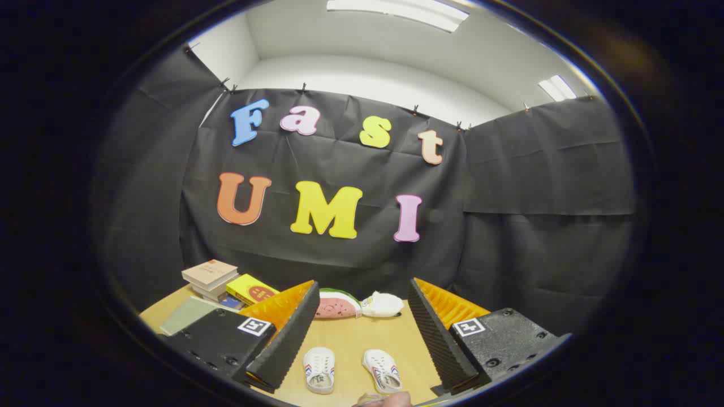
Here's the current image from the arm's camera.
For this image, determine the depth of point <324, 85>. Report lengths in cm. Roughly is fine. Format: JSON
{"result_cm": 103}
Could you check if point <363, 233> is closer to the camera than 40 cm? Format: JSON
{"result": false}
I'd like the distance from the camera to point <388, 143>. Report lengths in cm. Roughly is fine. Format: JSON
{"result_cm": 105}
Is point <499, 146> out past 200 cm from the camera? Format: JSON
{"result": false}
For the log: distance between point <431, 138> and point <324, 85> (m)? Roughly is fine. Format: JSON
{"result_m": 0.91}
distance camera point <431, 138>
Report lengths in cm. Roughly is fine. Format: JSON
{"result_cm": 112}
